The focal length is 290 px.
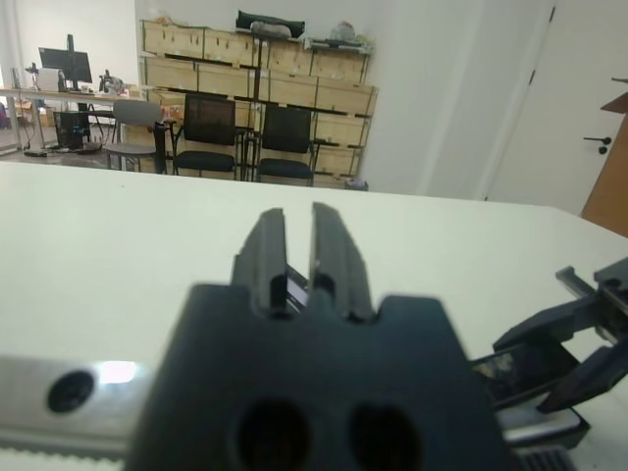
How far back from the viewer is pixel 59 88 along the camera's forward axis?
2.66 metres

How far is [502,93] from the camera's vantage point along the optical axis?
2.54 m

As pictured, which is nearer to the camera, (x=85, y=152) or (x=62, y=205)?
(x=62, y=205)

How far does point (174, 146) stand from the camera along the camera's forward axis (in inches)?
85.88

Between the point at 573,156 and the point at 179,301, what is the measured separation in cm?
282.7

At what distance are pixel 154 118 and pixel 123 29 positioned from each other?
219.7cm

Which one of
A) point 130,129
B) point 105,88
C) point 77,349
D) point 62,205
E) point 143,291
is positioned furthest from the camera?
point 105,88

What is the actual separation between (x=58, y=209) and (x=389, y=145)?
2752 mm

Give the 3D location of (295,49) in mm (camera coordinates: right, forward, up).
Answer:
(-7, 2504, 1624)

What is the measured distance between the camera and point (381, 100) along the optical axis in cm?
258.6

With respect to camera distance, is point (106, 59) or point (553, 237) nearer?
point (553, 237)

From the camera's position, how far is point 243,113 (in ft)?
8.58

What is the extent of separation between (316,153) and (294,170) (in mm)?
474

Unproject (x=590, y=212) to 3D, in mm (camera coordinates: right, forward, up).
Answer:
(1546, 1490, 130)

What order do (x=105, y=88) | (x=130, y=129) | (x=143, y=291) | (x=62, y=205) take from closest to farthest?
(x=143, y=291) → (x=62, y=205) → (x=130, y=129) → (x=105, y=88)

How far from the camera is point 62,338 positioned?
0.21 meters

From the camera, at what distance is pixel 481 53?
2425 millimetres

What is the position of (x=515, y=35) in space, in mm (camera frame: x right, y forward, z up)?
(1828, 2359, 1682)

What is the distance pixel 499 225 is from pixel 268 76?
243.9cm

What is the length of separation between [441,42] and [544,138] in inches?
45.20

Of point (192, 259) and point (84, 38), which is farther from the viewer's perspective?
point (84, 38)

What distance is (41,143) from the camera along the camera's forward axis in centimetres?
313.5

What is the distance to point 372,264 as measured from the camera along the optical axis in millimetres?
368
